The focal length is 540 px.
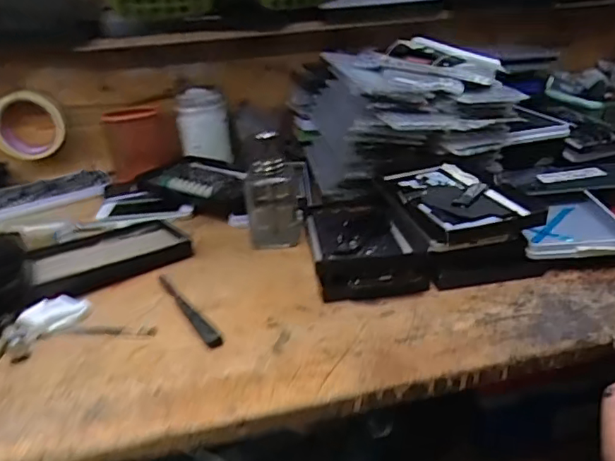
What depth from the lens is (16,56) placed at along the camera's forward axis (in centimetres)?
69.3

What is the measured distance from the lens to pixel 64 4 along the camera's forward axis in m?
0.689

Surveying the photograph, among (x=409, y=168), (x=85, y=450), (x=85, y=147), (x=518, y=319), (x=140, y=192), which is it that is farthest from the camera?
(x=85, y=147)

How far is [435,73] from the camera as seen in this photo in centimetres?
60.3

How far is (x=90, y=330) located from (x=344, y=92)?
1.253ft

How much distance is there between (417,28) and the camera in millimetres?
768

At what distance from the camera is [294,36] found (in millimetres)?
739

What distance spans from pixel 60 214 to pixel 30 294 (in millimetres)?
223

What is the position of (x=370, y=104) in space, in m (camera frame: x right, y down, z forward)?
(0.069, -0.140, 0.591)

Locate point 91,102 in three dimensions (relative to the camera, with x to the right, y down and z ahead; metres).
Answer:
(-0.306, -0.181, 0.762)

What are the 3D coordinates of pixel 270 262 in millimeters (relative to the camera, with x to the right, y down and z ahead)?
(-39, 33, 559)

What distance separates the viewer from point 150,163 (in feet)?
2.681

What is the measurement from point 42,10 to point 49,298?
40.4cm

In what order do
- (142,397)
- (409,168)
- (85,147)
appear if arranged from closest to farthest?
(142,397), (409,168), (85,147)

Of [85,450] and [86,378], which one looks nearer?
[85,450]

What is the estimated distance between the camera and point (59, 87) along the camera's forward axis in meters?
0.737

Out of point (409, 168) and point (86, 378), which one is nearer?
point (86, 378)

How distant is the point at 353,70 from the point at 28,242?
40.8 cm

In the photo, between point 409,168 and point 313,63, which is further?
point 313,63

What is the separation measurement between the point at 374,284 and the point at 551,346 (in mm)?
149

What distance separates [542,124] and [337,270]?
378mm

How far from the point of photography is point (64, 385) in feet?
1.353

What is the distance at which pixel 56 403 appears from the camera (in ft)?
1.299
